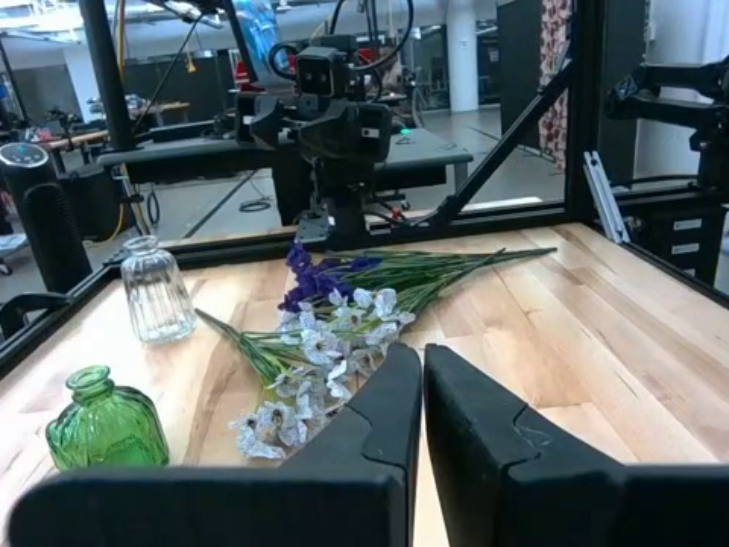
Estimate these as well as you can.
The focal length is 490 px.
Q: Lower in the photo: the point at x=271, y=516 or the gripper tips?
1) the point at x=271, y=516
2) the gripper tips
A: 1
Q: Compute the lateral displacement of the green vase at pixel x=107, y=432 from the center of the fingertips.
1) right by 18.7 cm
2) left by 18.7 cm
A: 2
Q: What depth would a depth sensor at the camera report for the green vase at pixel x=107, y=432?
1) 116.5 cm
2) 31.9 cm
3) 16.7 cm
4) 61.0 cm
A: 2
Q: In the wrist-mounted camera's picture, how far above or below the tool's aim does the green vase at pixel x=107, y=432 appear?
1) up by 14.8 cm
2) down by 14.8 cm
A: 2
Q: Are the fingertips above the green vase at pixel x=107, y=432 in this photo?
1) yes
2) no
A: 1
